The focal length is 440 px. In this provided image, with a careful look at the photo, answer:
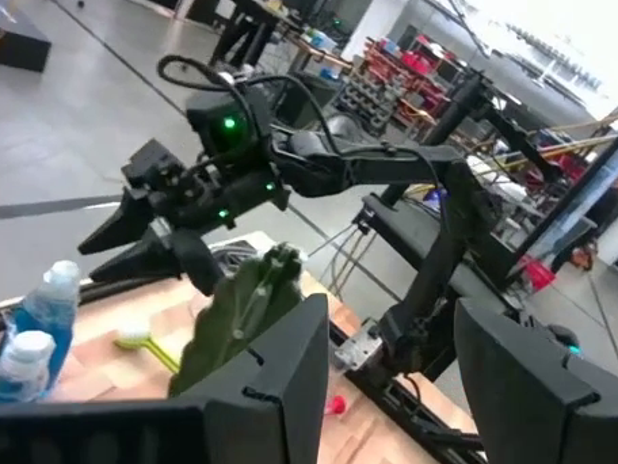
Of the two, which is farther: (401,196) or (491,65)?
(491,65)

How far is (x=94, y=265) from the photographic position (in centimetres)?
187.2

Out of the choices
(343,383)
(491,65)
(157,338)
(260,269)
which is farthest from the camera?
(491,65)

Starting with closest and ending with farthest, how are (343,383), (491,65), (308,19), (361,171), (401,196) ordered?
(361,171) → (343,383) → (401,196) → (308,19) → (491,65)

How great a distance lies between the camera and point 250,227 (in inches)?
105.37

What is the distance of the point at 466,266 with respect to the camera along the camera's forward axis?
110.9 cm

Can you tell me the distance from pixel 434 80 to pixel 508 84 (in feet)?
2.763

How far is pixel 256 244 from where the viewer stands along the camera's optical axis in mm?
956

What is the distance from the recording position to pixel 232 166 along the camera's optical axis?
1.524 feet

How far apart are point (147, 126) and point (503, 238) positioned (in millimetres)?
2605

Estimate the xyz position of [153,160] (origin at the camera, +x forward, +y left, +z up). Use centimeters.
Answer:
(42.2, 14.1, 6.5)

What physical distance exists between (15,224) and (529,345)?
83.58 inches

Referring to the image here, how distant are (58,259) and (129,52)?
2.796 meters

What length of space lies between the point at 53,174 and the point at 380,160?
2.130 m

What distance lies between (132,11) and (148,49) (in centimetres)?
106.5

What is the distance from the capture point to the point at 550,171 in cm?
111.4

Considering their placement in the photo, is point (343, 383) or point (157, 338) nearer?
point (157, 338)

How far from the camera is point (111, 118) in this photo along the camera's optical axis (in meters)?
2.905

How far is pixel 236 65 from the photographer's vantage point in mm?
4342

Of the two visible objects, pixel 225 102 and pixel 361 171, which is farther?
pixel 361 171

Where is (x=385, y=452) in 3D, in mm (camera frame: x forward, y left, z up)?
(667, -119, -343)

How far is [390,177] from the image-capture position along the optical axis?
52.8 cm

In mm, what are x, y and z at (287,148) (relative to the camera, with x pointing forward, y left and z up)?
(492, 22, 92)
